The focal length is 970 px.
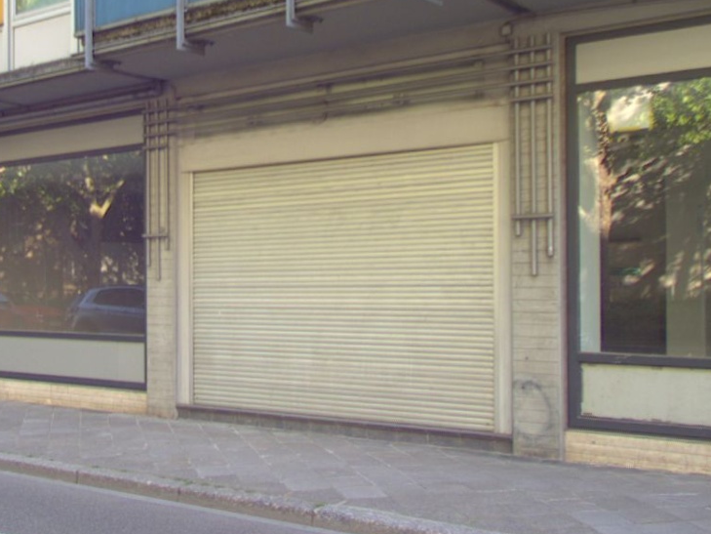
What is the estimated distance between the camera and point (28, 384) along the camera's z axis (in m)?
11.4

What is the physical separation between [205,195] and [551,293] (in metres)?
3.70

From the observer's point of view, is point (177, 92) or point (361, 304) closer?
point (361, 304)

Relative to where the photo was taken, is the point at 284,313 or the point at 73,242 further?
the point at 73,242

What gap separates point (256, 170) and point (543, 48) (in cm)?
298

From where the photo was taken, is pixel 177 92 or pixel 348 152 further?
pixel 177 92

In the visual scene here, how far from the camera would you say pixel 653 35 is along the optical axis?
26.8 ft

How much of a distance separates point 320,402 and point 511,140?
2.91 m

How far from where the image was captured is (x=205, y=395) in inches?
400

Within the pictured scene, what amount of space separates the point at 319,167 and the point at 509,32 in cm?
207

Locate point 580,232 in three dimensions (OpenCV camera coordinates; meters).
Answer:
(1.72, -0.26, 8.36)

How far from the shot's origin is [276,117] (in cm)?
958

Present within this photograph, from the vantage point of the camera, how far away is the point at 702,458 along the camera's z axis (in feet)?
26.1

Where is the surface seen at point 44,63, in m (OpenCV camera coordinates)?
(-3.77, -2.43, 11.44)

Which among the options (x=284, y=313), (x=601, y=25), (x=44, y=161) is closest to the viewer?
(x=601, y=25)

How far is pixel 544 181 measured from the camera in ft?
27.7

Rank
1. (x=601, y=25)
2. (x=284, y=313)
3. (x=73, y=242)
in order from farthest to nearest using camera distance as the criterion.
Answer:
(x=73, y=242) → (x=284, y=313) → (x=601, y=25)

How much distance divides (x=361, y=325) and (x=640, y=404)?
2416 millimetres

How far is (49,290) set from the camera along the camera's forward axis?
19135mm

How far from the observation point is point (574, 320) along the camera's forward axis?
8.48m

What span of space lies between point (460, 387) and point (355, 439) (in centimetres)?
109

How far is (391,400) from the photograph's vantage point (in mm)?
9157

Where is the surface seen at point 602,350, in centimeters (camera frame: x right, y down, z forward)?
(200, 69, 890)
